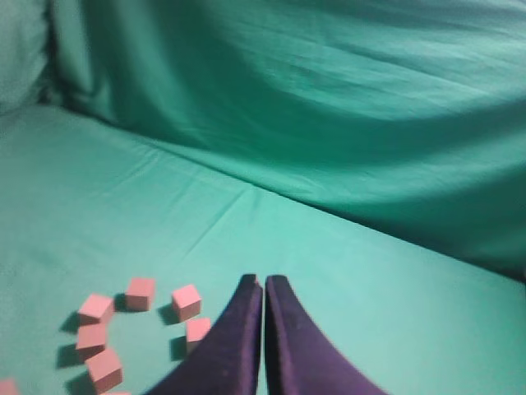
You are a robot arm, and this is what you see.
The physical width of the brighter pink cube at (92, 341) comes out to 0.032m.
